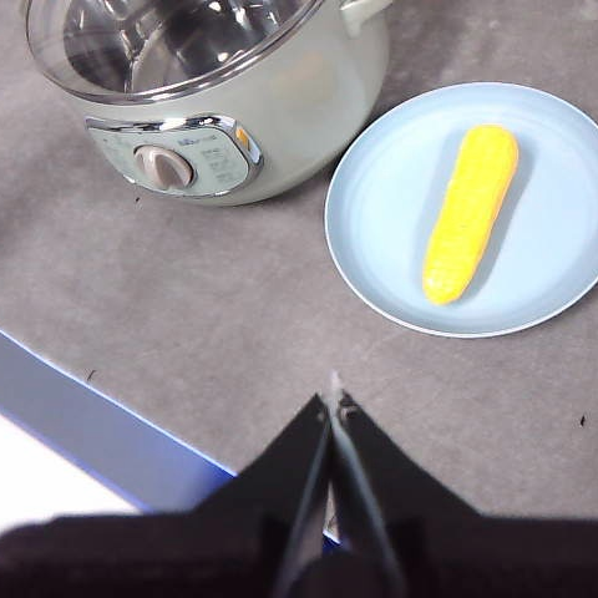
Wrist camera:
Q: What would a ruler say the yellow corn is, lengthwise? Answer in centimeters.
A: 12.9
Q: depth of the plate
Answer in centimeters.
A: 38.2
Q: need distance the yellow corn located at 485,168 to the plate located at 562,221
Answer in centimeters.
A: 6.5
